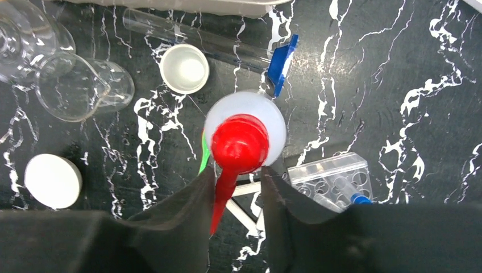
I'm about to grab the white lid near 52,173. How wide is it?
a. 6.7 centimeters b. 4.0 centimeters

a.

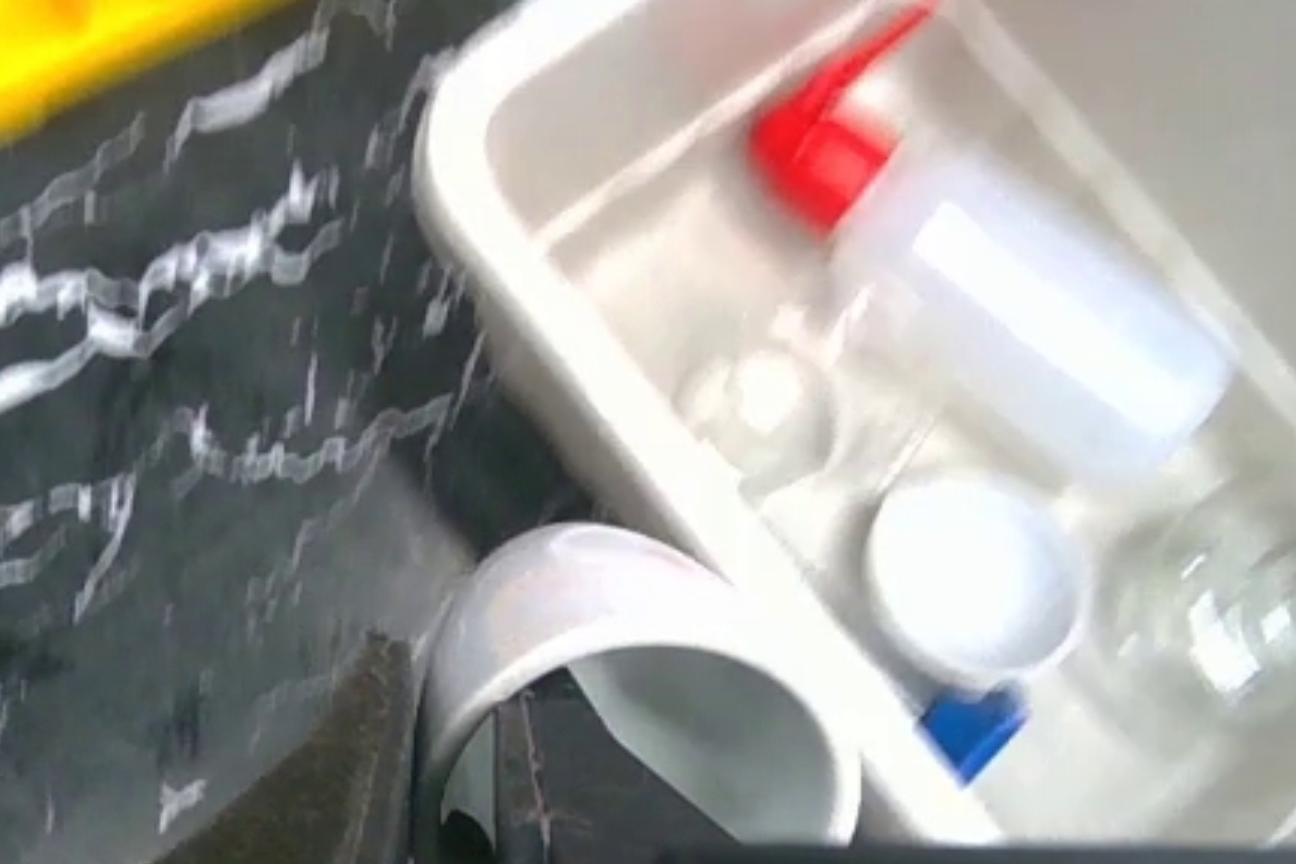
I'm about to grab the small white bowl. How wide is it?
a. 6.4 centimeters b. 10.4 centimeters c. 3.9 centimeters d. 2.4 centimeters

a.

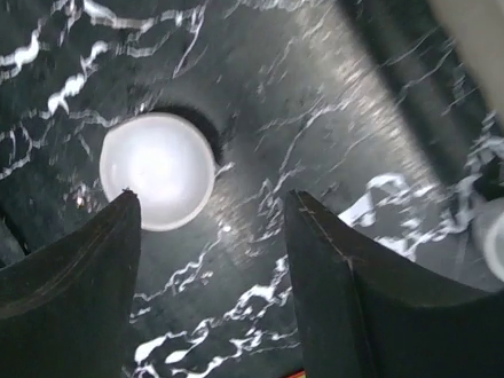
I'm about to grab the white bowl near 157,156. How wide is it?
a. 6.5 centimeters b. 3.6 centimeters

a.

